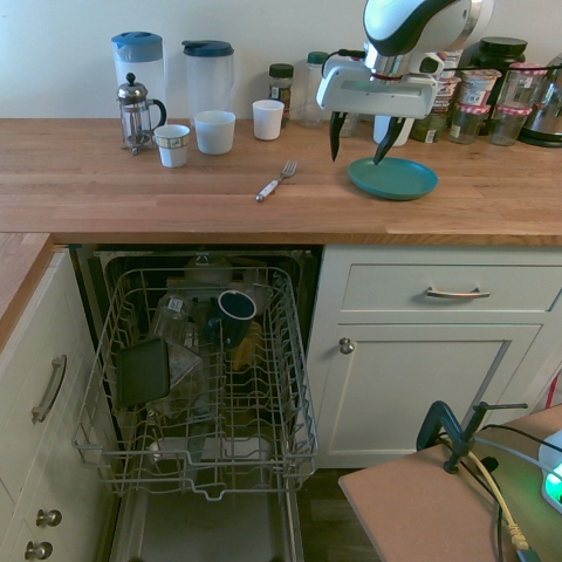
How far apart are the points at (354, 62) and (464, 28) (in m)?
0.181
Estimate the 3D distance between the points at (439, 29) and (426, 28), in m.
0.028
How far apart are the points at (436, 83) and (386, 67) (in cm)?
10.2
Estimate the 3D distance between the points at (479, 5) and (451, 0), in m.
0.108
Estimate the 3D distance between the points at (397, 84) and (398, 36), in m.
0.197
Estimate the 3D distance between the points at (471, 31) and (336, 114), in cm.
23.7
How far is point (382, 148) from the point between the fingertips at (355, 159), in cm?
5.2
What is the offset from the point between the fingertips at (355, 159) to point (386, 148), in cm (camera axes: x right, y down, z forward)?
5.1, -1.5, -2.7
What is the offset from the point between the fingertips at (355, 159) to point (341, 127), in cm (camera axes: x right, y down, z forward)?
-4.2, -4.4, -5.7
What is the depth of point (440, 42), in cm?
62.5
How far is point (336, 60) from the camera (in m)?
0.762
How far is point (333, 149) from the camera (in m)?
0.867
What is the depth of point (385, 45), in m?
0.615
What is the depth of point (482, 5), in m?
0.611
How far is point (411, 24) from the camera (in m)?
0.578
